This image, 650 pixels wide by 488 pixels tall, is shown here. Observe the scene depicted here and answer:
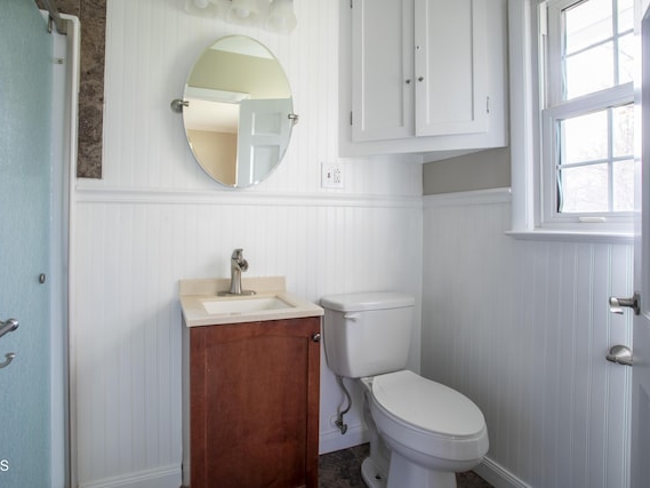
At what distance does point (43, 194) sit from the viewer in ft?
3.87

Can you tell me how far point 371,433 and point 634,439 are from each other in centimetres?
102

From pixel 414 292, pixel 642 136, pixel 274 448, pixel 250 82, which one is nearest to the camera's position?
pixel 642 136

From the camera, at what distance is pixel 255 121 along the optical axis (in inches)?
63.6

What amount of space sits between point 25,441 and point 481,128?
190cm

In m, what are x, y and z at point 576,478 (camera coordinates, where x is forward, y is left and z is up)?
(1.27, -0.86, -0.80)

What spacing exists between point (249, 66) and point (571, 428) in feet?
6.11

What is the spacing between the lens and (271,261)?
65.7 inches

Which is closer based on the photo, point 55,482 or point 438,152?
point 55,482

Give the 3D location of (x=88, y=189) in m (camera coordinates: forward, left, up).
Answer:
(1.37, 0.90, 0.21)

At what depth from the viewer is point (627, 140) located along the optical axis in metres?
1.22

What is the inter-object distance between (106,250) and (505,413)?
5.74 feet

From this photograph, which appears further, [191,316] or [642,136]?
[191,316]

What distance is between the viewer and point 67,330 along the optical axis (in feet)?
4.35

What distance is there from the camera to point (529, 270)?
4.77 feet

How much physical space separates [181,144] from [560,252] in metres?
1.52

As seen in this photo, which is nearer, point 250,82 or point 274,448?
point 274,448

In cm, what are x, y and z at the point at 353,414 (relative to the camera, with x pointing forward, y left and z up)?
(186, -14, -86)

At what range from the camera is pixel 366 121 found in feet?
5.64

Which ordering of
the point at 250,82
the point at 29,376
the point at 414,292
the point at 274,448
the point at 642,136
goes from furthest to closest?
the point at 414,292
the point at 250,82
the point at 274,448
the point at 29,376
the point at 642,136

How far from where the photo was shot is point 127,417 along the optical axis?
1448 mm

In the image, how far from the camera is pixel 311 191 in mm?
1733

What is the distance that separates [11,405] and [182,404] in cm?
66
